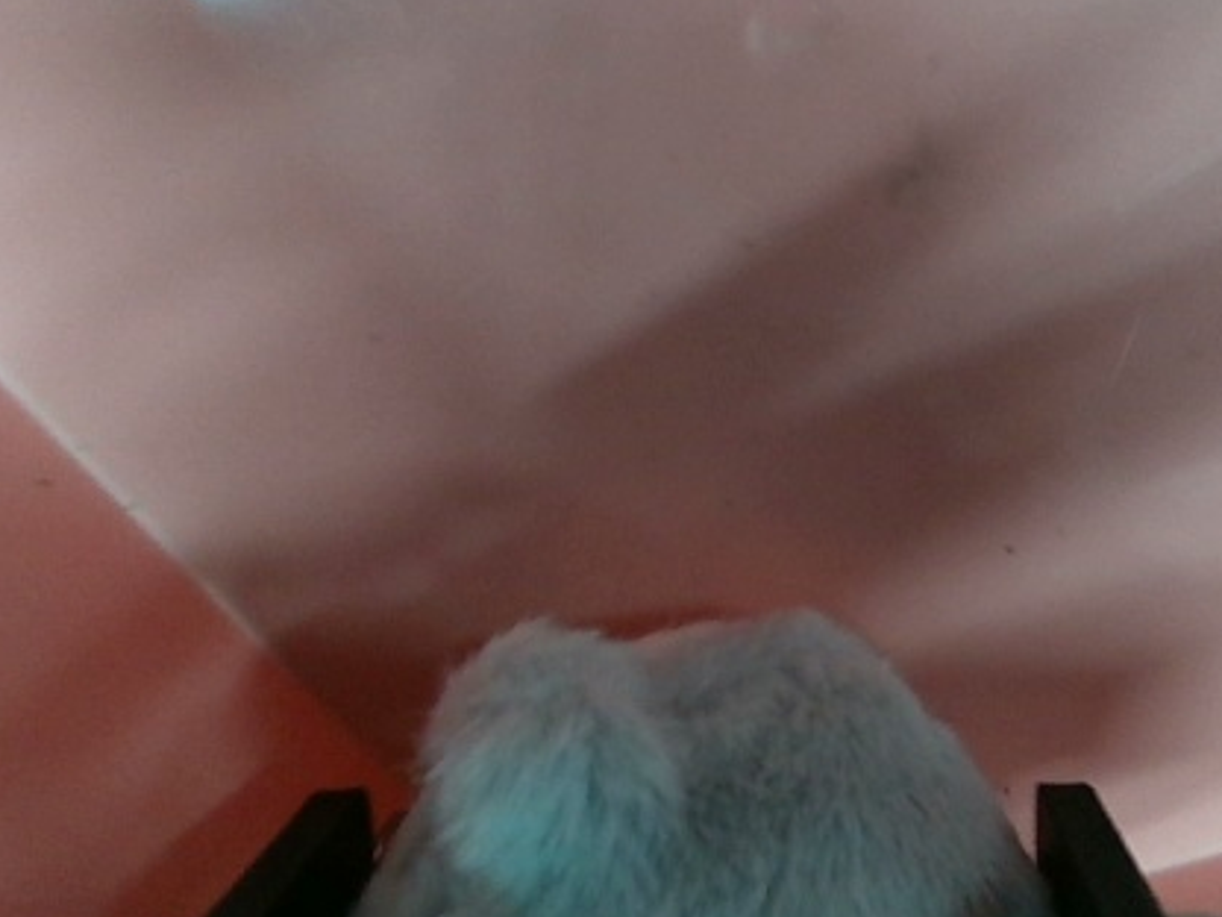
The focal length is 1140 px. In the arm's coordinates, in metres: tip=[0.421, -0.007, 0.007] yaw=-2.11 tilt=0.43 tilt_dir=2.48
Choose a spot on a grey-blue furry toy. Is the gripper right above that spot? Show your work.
Grey-blue furry toy: pixel (682, 859)
Going straight down, the gripper lands at: (712, 739)
Offset right in the image ≈ 0.002 m
Offset up in the image ≈ 0.029 m (measured parallel to the ground, though from here the point appears below the landing spot)
Image right, in the arm's axes = (cos(yaw), sin(yaw)) = (cos(-2.11), sin(-2.11)) = (-0.513, -0.858)
Image up, in the arm's axes = (-sin(yaw), cos(yaw)) = (0.858, -0.513)
Move = offset right × image right + offset up × image up = 0.002 × (-0.513, -0.858) + 0.029 × (0.858, -0.513) = (0.024, -0.017) m
Goal = tip + move = (0.421, -0.007) + (0.024, -0.017) = (0.445, -0.024) m
Length of the move = √(0.024² + (-0.017)²) = 0.029 m
Lined up (within 0.02 m)? 0.029 ≥ 0.02, so no
